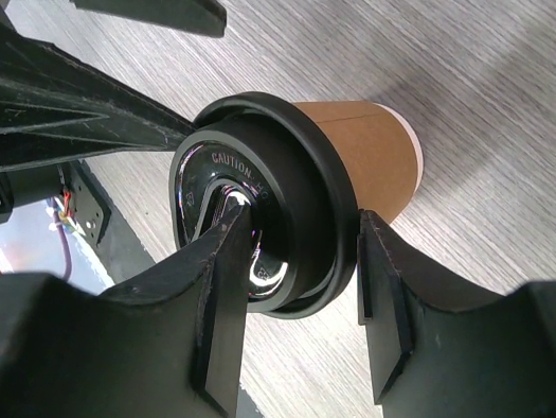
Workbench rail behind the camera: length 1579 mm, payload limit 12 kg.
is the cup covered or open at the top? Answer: The cup is covered.
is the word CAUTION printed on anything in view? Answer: Yes, it is.
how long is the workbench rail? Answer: 1579 mm
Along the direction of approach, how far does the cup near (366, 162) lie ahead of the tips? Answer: approximately 0.020m
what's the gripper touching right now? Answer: It is touching the black lid of a brown cup.
